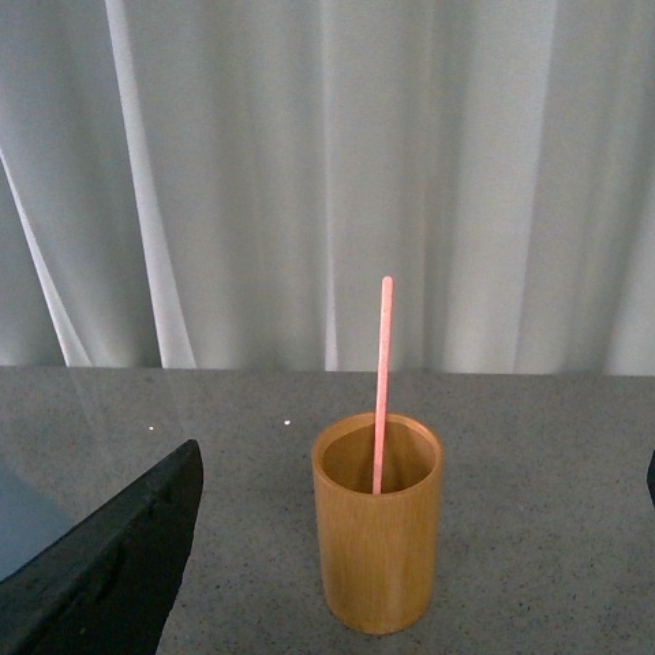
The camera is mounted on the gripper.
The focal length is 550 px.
side shift to align with the cup at [377, 539]	left: 0.5 cm
hand-cam up/down offset from the gripper axis to the cup at [377, 539]	down: 19.3 cm
the cup at [377, 539] approach-axis distance ahead of gripper	13.9 cm
